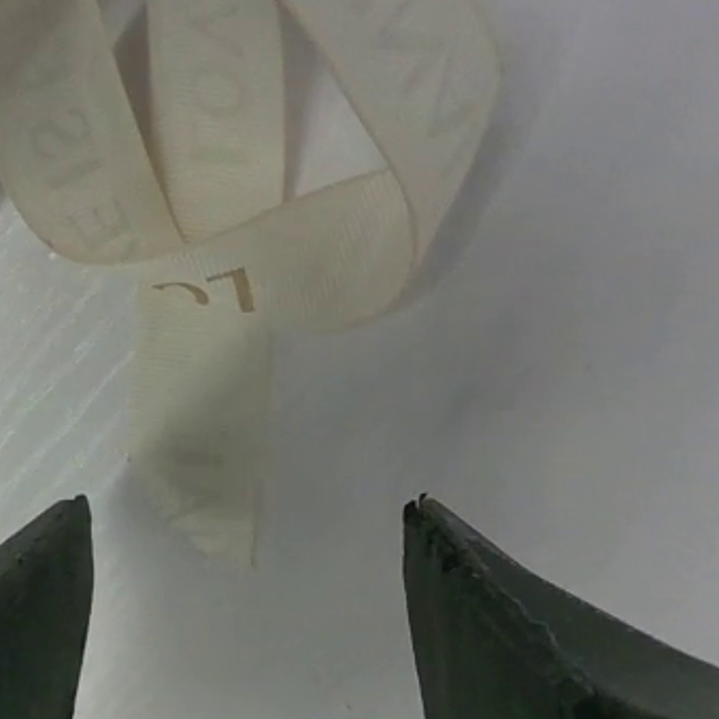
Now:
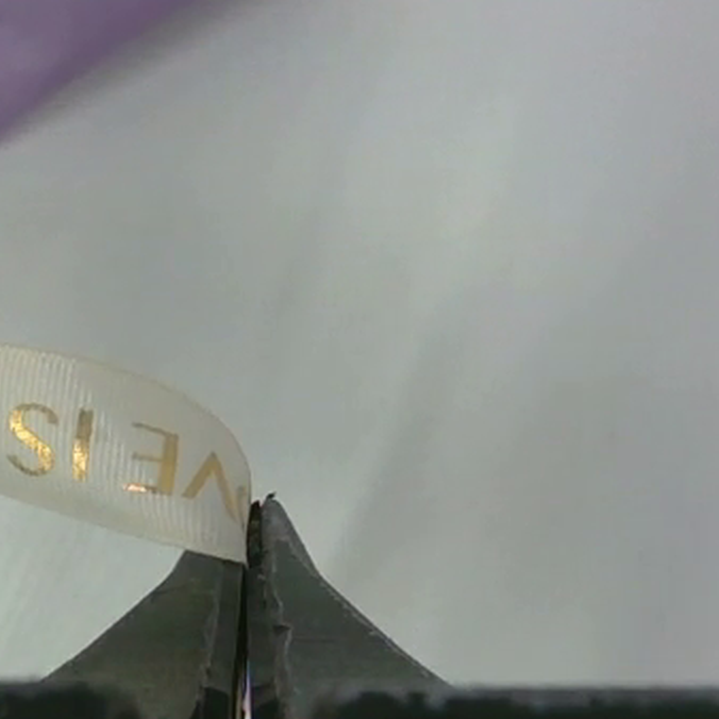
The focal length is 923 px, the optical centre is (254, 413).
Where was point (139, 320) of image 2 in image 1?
out of view
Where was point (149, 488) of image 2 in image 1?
moved
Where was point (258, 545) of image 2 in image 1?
on the gripper
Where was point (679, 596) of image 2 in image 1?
out of view
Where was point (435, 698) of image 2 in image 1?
on the gripper
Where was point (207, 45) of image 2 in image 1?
out of view
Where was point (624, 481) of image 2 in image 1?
out of view
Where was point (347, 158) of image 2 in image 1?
out of view
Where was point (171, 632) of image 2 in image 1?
on the gripper
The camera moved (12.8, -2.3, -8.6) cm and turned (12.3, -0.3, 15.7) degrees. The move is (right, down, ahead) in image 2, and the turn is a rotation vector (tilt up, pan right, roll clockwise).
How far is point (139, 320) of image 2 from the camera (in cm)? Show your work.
Same point in image 1: out of view, so can't triangulate
Estimated depth ~ 25.7 cm
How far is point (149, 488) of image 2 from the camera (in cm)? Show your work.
Same point in image 1: it moved, so can't triangulate
Estimated depth ~ 12.4 cm
